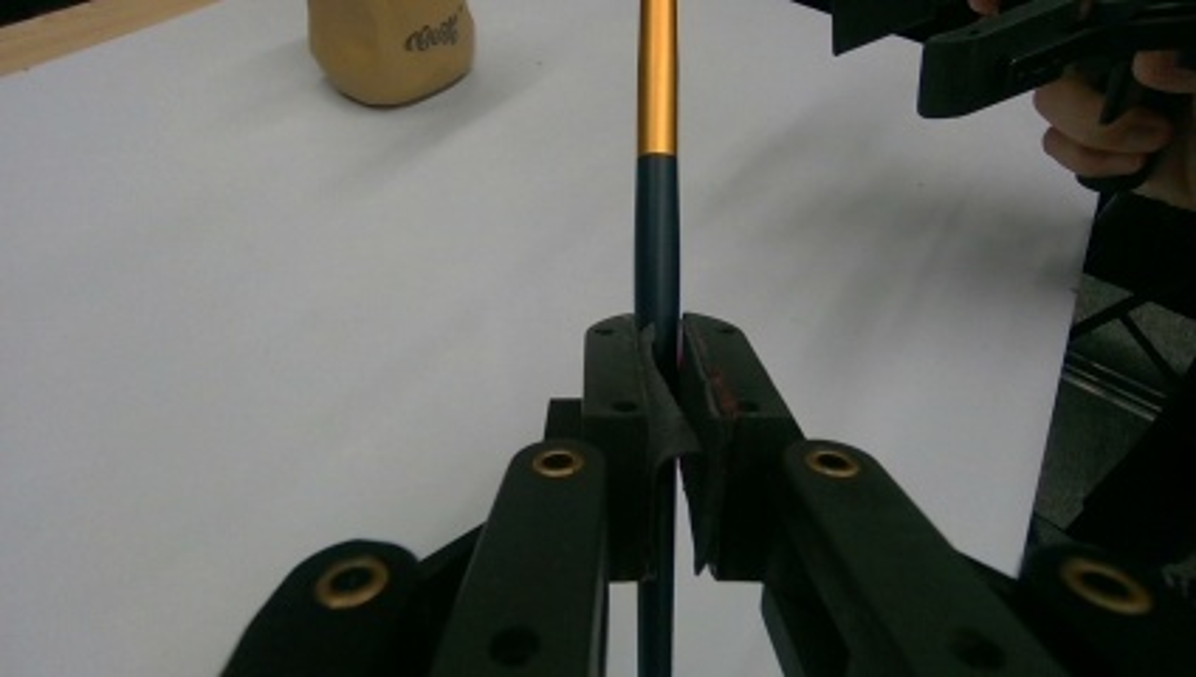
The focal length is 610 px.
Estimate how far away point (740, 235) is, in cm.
28.7
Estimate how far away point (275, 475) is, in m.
0.195
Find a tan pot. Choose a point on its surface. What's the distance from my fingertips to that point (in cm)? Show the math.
Where the fingertips would meet: pixel (650, 379), depth ≈ 11.4 cm
Tan pot: pixel (393, 46), depth ≈ 29.6 cm
Forward = object depth - fingertip depth = 29.6 - 11.4 = 18.2 cm
Right of the fingertips ≈ -10.9 cm
Down from the fingertips ≈ -15.0 cm
Total distance = √(forward² + right² + down²) = √(18.2² + (-10.9)² + (-15.0)²) = 26.0 cm
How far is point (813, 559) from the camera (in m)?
0.063
